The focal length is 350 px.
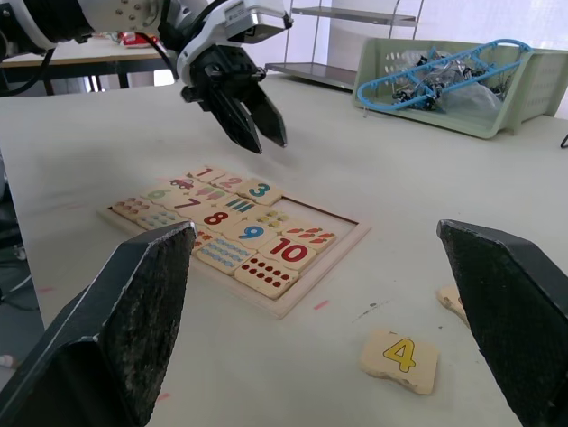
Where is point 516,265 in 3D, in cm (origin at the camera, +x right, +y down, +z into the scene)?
(4.7, 1.1, 7.0)

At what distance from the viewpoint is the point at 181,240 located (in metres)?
0.093

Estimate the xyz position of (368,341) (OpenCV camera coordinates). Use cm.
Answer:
(4.5, 6.8, 18.7)

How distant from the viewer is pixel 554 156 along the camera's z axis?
43.4cm

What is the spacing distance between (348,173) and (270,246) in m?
0.160

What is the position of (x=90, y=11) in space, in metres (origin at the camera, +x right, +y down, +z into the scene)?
(-0.171, -0.178, 0.303)

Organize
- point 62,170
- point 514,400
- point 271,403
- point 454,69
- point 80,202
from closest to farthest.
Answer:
1. point 514,400
2. point 271,403
3. point 80,202
4. point 62,170
5. point 454,69

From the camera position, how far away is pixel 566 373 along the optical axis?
5.9 centimetres

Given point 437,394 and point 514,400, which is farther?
point 437,394

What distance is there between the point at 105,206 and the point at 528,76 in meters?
0.536

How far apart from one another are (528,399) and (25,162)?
19.12 inches

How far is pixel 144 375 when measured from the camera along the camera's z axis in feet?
0.225

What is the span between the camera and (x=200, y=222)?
28.0cm

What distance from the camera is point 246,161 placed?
40.1 cm

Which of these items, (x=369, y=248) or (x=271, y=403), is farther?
(x=369, y=248)

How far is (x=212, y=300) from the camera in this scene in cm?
21.2

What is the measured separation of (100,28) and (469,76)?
0.561 meters

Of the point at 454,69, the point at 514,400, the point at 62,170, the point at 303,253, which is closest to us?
the point at 514,400

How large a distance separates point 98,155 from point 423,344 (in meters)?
0.398

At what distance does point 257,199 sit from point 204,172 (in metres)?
0.080

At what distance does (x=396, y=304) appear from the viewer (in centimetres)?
21.3

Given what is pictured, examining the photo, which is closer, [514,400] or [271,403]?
[514,400]

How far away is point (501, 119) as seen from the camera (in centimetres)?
46.4
